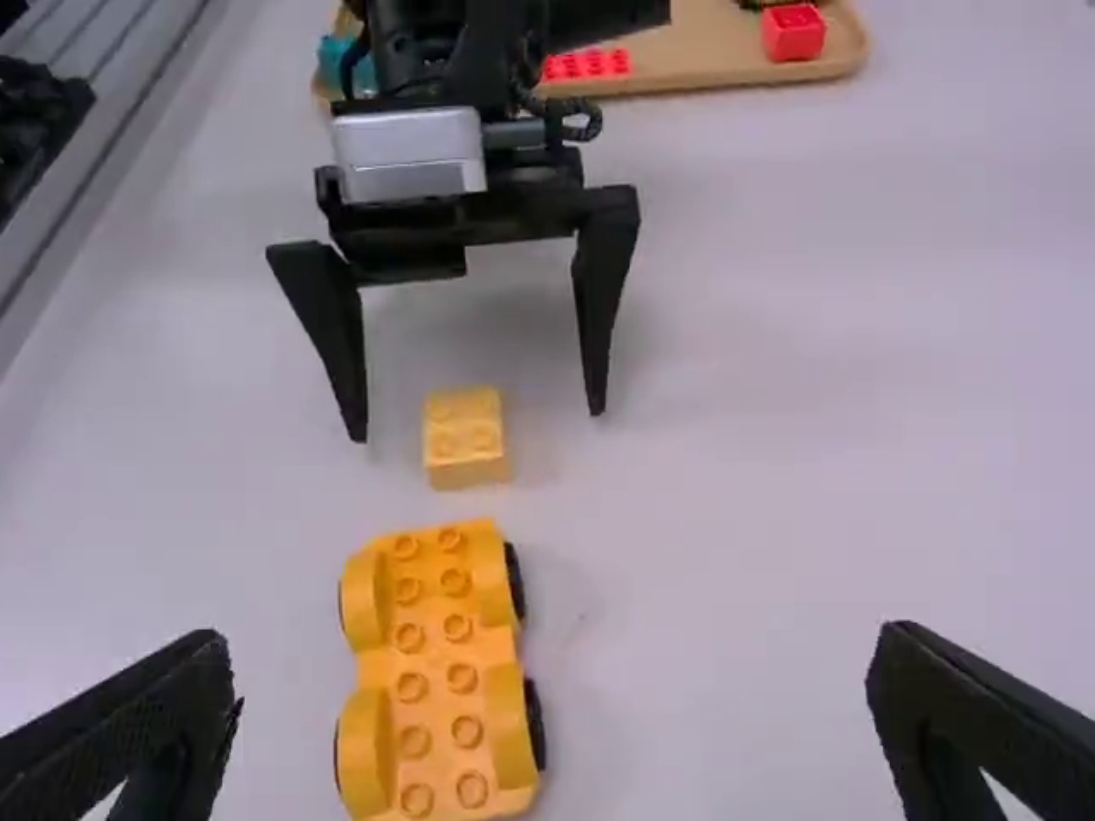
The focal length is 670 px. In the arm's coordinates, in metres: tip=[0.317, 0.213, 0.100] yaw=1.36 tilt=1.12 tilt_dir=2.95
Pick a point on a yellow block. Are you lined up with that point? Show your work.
Yellow block: at (435, 743)
Going straight down, the gripper lands at: (583, 810)
Error right in the picture ~ -0.043 m
Error up in the picture ~ 0.015 m
Picture right, in the arm's axes = (cos(yaw), sin(yaw)) = (cos(1.36), sin(1.36)) = (0.209, 0.978)
Picture up, in the arm's axes = (-sin(yaw), cos(yaw)) = (-0.978, 0.209)
Move = error right * picture right + error up * picture up = -0.043 * (0.209, 0.978) + 0.015 * (-0.978, 0.209) = (-0.024, -0.039) m
New position = tip + move = (0.317, 0.213) + (-0.024, -0.039) = (0.293, 0.174) m
Length of the move = sqrt((-0.024)**2 + (-0.039)**2) = 0.046 m
Lined up (within 0.02 m)? 0.046 >= 0.02, so no
